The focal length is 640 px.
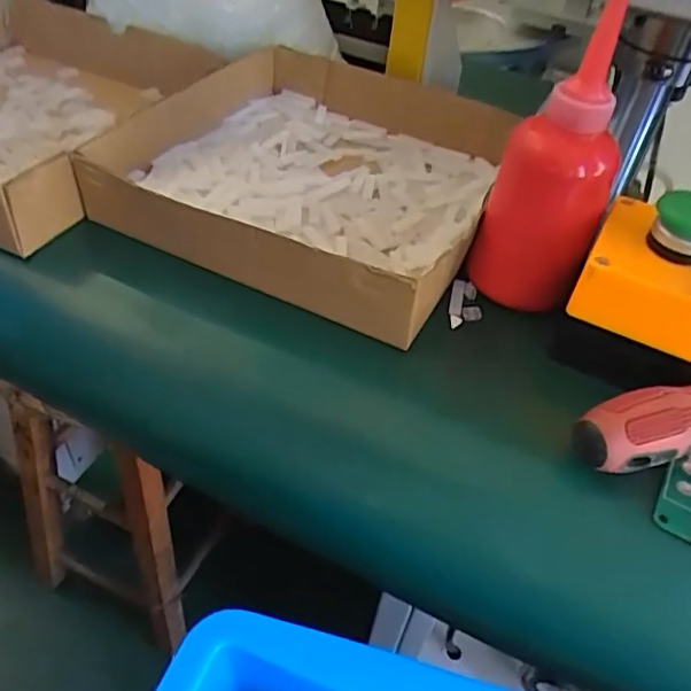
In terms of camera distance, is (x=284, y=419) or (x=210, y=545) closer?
(x=284, y=419)

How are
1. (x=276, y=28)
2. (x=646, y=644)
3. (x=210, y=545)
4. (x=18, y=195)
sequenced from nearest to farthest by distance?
(x=646, y=644)
(x=18, y=195)
(x=276, y=28)
(x=210, y=545)

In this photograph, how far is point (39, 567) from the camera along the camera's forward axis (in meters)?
1.079

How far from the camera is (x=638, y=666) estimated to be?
27.8 cm

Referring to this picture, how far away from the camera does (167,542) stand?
34.44 inches

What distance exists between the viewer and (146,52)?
510 mm

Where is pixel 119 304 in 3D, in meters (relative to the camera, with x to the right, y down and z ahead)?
(-0.128, -0.023, 0.365)

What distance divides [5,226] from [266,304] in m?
0.147

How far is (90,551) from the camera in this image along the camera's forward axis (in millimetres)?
1241

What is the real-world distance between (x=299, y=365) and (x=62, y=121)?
28.2 centimetres

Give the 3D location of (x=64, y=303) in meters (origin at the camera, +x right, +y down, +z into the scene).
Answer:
(-0.163, -0.024, 0.374)

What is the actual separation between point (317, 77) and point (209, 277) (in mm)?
249

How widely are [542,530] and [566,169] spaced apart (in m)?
0.174

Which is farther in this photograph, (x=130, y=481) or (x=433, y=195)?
(x=130, y=481)

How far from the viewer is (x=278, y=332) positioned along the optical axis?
0.350 metres

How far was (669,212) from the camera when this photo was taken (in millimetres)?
308

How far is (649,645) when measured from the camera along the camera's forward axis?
273 mm

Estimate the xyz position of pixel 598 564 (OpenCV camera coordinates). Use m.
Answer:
(0.109, 0.094, 0.277)

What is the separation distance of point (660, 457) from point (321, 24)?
0.465m

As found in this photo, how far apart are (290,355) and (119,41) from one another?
349 mm

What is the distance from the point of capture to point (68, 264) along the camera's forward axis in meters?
0.381

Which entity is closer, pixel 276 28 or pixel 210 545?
pixel 276 28

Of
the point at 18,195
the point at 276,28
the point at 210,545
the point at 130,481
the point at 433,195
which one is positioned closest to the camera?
the point at 18,195
